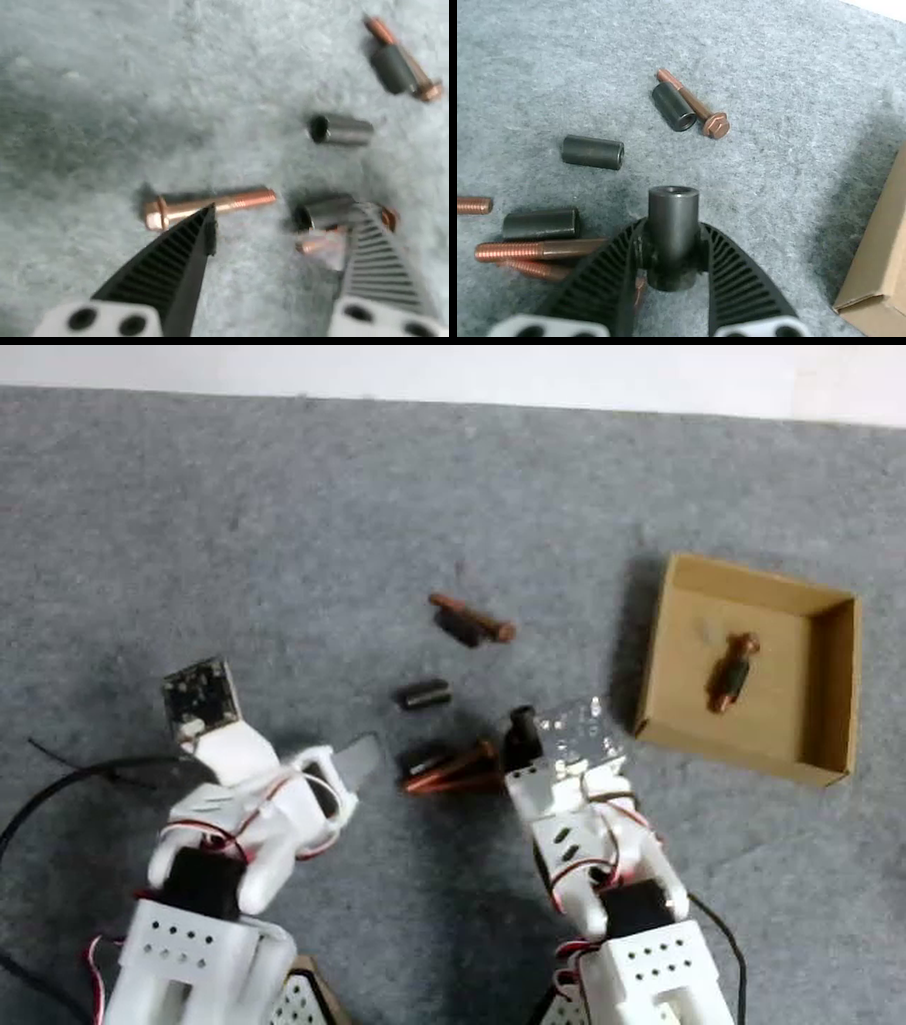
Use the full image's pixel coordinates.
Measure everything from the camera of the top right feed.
[request] How far does pixel <878, 77> sit from the black steel sleeve near <673, 218>?
a: 26.3 cm
b: 13.8 cm
[reply] a
[request] Distance from camera: which is greater, the black steel sleeve near <673, 218> or pixel <470, 243>?
a: the black steel sleeve near <673, 218>
b: pixel <470, 243>
[reply] b
[request] How far away from the viewer does pixel <765, 127> sit?
a: 23.0 cm
b: 42.8 cm
c: 6.6 cm
d: 12.3 cm
[reply] a
[request] From where the camera stands, is pixel <844, 302> or pixel <746, 93> closer?
a: pixel <746, 93>
b: pixel <844, 302>
[reply] b
[request] Along the viewing direction, how far away is pixel <486, 284>?
a: 15.0 cm
b: 7.2 cm
c: 1.7 cm
d: 3.5 cm
[reply] a
[request] Find the depth of pixel <878, 77>.
a: 28.3 cm
b: 250.4 cm
c: 121.0 cm
d: 58.5 cm
[reply] a
